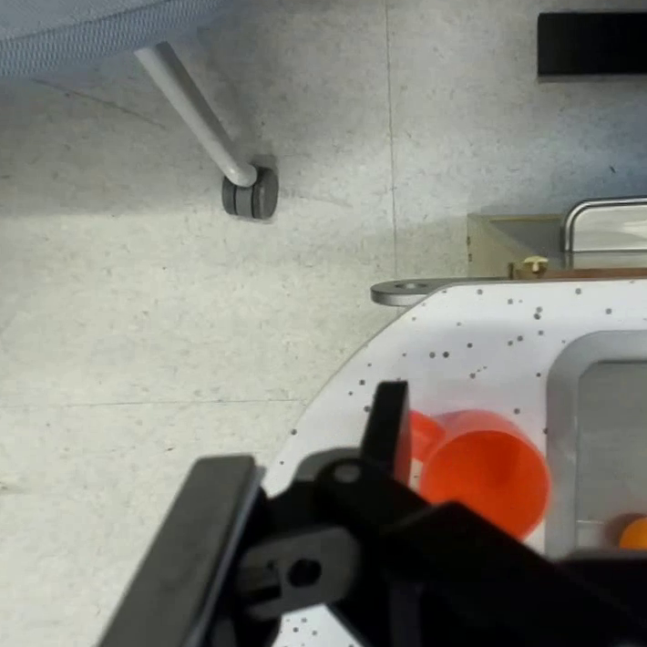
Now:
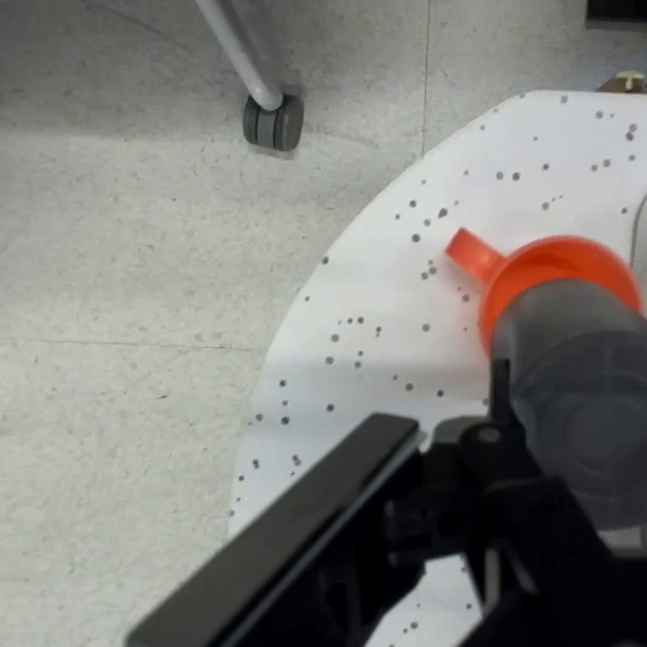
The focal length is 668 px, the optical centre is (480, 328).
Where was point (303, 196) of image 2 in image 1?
[285, 256]
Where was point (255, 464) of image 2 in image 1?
hidden
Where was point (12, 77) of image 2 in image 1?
[1, 164]
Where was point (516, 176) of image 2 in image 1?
[446, 354]
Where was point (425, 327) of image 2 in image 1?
hidden
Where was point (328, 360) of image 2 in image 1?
hidden
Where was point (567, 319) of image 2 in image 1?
hidden
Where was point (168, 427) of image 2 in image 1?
[175, 477]
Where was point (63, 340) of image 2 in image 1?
[71, 404]
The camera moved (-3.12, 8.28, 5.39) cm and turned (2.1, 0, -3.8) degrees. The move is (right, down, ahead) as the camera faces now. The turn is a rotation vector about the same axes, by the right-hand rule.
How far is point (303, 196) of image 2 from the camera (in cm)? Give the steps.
Same point in image 1: (285, 256)
Lens distortion: small
Without the rotation = (285, 256) rotated by (-2.1, 0, 3.8) degrees = (290, 268)
Disparity in y = 268 − 196 = 72 px
Pixels from centre = 268 − 328 = -60 px
Depth = (focal length × move down − pixels from centre × move ahead) / disparity = (668 × 8.28 − (-60) × 5.39) / 72 = (5531.04 − (-323.4)) / 72 = 5854.44 / 72 = 81.3 cm
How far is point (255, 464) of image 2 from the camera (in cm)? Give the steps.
Same point in image 1: hidden, so can't triangulate
Depth ≈ 28.0 cm
